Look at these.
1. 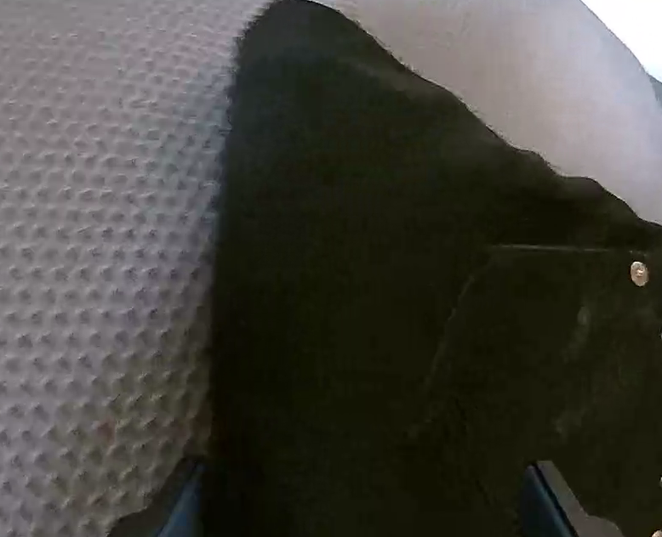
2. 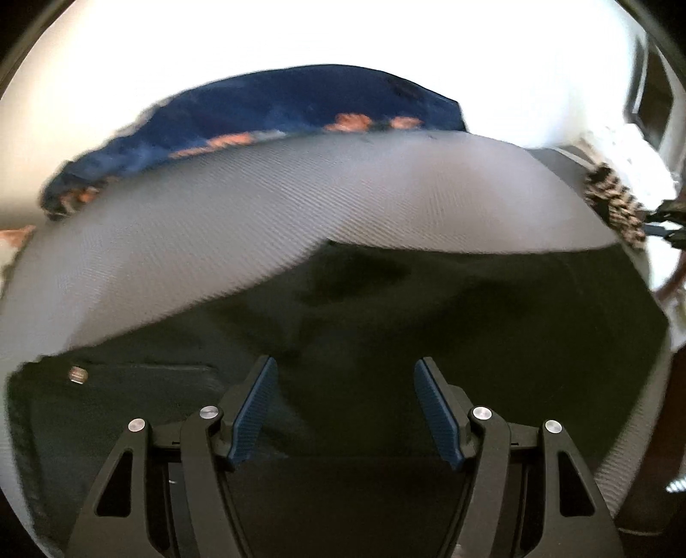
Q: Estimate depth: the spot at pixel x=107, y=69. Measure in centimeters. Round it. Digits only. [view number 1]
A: 15
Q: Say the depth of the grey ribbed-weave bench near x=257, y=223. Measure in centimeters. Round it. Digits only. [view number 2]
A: 23
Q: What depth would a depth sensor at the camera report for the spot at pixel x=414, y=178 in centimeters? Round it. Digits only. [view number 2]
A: 30
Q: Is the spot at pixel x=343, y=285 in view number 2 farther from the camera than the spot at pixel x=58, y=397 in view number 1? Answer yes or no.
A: Yes.
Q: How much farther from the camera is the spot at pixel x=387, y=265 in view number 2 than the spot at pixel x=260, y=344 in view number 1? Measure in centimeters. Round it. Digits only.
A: 6
